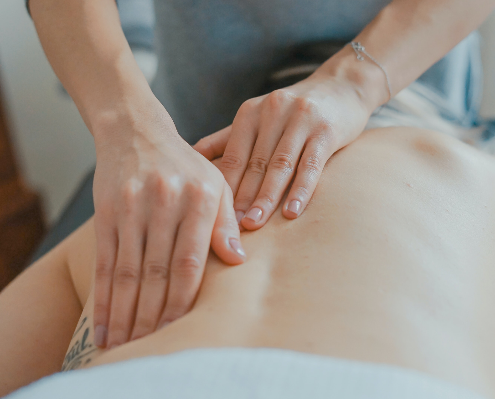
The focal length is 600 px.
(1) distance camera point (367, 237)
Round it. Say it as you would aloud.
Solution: Thirty-two centimetres
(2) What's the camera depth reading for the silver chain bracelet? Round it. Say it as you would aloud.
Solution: Forty-seven centimetres
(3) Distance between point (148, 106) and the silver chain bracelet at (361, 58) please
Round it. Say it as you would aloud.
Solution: Nineteen centimetres
